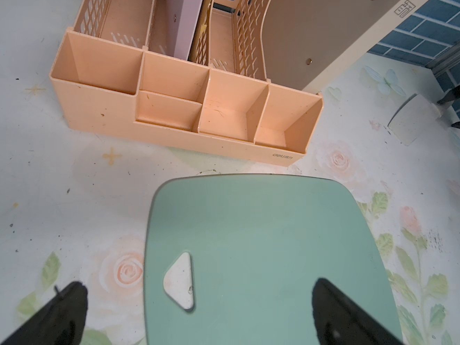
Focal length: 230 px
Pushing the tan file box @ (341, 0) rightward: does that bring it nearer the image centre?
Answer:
no
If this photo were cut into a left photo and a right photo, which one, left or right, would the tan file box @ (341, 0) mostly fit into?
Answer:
right
